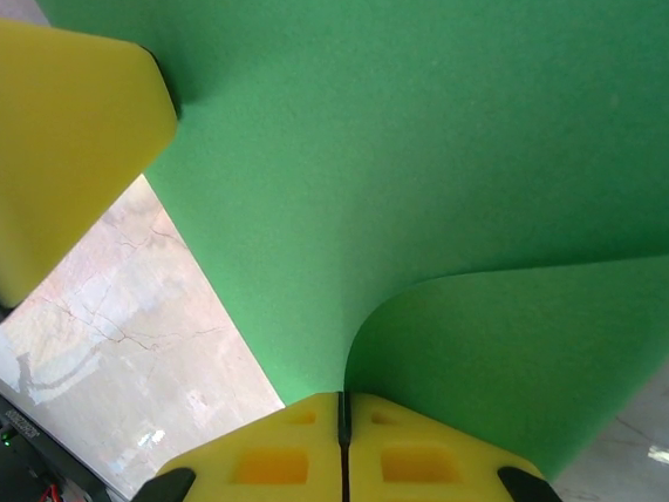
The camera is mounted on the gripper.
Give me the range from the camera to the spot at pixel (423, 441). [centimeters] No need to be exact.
7 centimeters
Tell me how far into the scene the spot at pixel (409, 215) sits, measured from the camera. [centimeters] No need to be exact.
7 centimeters
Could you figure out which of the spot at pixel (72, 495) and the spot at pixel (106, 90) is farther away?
The spot at pixel (72, 495)
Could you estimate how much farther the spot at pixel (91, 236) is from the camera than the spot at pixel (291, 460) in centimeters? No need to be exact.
7 centimeters
